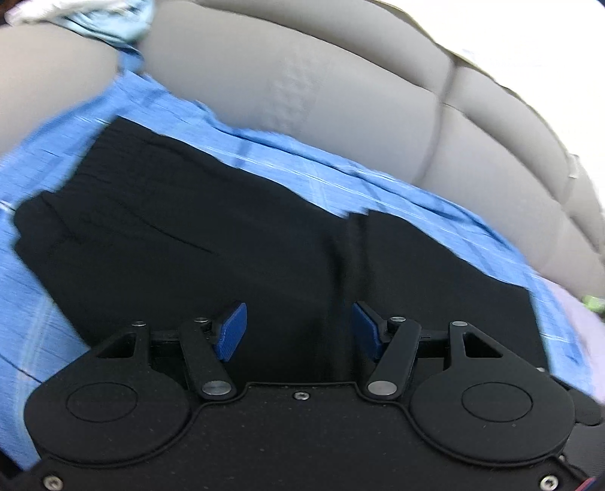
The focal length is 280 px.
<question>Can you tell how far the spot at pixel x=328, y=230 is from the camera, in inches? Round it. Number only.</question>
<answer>10</answer>
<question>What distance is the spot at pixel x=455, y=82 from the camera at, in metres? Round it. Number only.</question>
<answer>0.54</answer>
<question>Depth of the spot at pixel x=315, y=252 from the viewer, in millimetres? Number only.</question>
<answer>229</answer>
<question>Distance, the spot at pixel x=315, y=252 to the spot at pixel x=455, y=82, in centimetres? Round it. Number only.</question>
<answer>62</answer>
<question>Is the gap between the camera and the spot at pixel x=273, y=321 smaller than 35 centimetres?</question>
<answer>yes</answer>
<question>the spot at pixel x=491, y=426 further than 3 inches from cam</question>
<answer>no</answer>
